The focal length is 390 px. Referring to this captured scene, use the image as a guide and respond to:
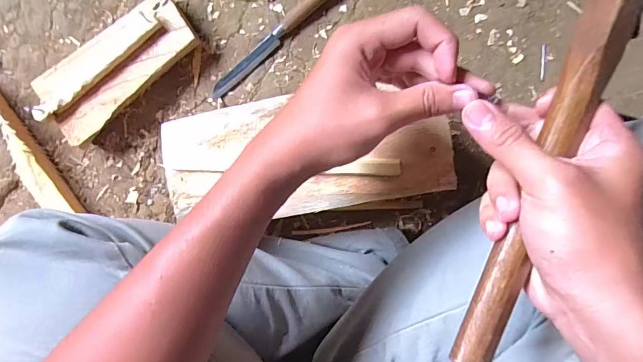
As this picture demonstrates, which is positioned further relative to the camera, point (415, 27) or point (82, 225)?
point (82, 225)

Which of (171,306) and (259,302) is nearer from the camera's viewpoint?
(171,306)

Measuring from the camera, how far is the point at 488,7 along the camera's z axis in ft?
1.65

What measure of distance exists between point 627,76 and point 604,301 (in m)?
0.45

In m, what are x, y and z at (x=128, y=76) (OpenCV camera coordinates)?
(-0.227, -0.122, 0.439)

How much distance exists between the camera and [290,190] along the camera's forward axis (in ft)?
0.82

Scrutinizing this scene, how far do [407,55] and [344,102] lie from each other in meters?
0.05

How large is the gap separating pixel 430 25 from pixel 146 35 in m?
0.35

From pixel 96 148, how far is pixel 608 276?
52.4 centimetres

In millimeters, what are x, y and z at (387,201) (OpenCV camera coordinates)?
(84, 26, 506)

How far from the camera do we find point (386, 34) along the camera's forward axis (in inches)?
8.89

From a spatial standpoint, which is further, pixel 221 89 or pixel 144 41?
pixel 221 89

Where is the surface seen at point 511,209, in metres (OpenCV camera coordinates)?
(0.103, 0.015, 0.217)

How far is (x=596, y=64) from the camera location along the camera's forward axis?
8.85 inches

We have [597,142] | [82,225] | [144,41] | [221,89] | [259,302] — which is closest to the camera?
[597,142]

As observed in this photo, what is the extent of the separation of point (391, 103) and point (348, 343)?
0.834ft

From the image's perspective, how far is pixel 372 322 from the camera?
37.9 centimetres

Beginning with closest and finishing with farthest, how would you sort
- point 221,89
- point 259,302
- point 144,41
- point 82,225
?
point 82,225 → point 259,302 → point 144,41 → point 221,89

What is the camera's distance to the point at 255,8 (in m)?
0.48

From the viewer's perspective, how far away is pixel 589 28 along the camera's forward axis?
23.1 centimetres

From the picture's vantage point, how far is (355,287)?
16.88 inches

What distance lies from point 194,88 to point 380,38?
12.97 inches

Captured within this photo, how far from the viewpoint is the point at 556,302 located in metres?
0.21
